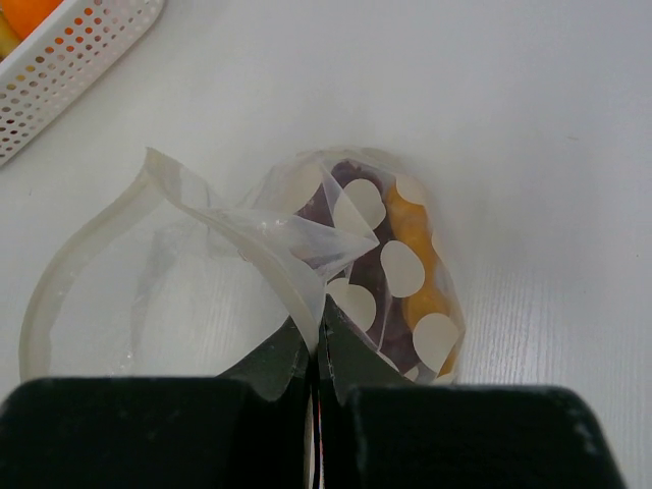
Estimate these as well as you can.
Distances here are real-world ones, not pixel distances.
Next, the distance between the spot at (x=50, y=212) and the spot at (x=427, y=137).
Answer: 36.6 cm.
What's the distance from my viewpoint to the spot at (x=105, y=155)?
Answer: 38.5 cm.
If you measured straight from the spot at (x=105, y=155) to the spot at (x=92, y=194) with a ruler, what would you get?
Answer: 4.0 cm.
